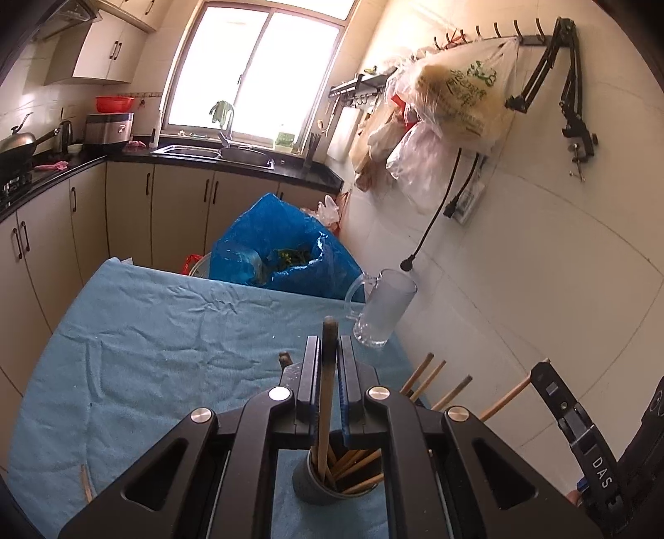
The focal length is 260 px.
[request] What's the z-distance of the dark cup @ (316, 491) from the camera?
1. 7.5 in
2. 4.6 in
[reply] 1. 7.5 in
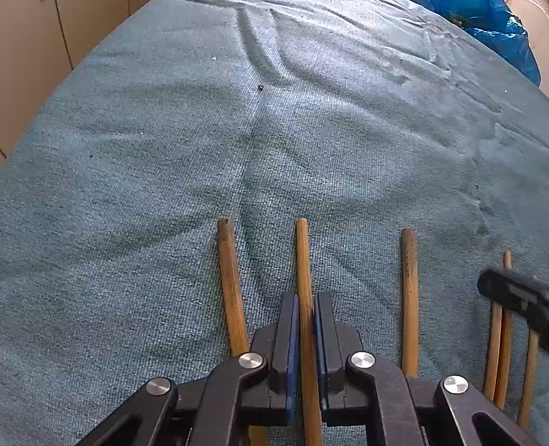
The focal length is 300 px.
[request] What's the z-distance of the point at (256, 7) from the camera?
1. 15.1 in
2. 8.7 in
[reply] 2. 8.7 in
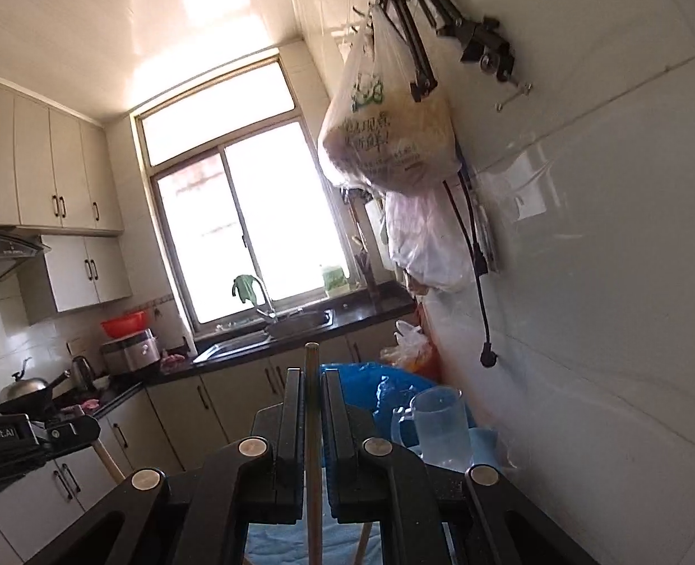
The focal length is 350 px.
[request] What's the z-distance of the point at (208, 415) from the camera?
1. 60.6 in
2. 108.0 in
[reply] 1. 60.6 in
